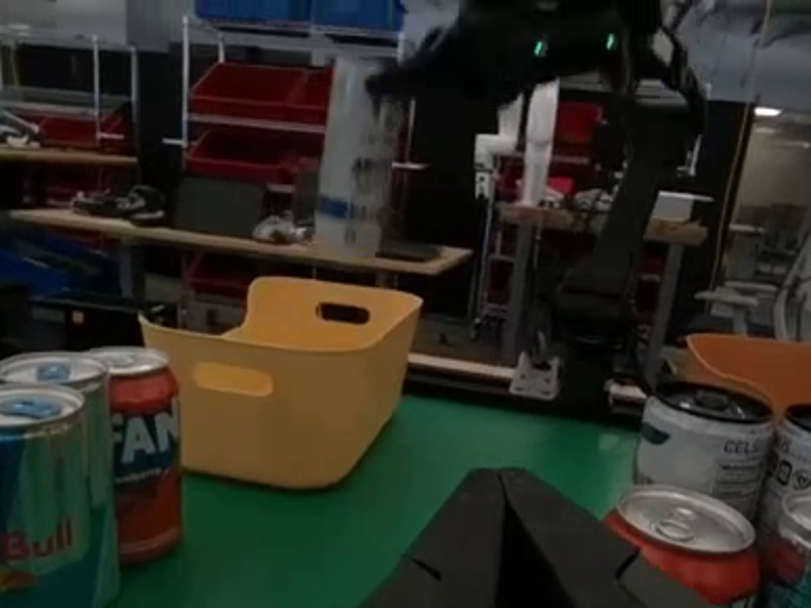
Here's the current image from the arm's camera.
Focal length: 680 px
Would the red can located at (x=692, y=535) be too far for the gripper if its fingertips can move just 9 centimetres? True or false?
True
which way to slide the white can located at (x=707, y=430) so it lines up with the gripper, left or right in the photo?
left
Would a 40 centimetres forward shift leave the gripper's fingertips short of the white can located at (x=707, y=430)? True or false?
False
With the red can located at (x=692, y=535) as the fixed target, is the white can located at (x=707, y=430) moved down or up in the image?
down
